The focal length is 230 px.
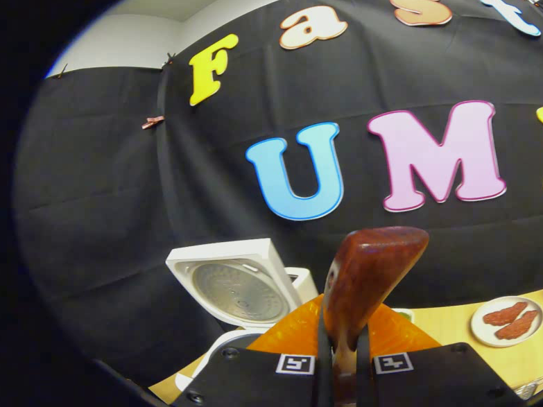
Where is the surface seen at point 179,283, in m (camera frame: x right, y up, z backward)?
(-0.530, -0.468, -1.060)

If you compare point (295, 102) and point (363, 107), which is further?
point (295, 102)

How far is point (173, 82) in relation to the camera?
2.724 ft

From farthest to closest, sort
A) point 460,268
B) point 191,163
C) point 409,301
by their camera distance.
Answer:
1. point 191,163
2. point 409,301
3. point 460,268

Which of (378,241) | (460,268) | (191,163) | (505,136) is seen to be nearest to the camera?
(378,241)

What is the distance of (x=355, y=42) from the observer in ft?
1.57

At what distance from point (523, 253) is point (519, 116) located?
0.49 metres

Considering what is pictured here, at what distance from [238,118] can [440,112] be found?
0.64m

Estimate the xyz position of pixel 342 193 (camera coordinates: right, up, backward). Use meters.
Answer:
(0.201, 0.034, -0.615)

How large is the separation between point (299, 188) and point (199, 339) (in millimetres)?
1168

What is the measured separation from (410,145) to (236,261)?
1.686ft

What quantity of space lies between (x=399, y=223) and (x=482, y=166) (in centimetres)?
30.4

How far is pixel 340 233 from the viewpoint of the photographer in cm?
64.7

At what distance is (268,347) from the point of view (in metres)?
0.08

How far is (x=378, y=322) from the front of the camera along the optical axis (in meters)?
0.09

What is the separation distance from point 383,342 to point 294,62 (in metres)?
0.78

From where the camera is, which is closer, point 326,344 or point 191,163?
point 326,344

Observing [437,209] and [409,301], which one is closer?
[437,209]

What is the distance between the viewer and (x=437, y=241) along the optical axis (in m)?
0.49

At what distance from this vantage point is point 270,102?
0.66m

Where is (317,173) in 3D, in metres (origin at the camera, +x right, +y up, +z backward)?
(0.134, 0.099, -0.639)

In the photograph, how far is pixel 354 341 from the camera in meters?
0.08

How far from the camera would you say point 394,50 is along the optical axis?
422 mm
